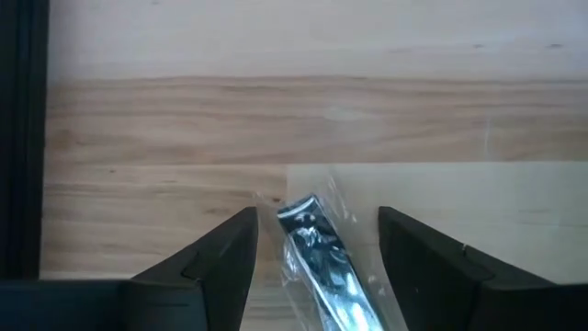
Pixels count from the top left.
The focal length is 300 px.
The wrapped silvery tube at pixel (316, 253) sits 14 mm from the gripper's fingertips.
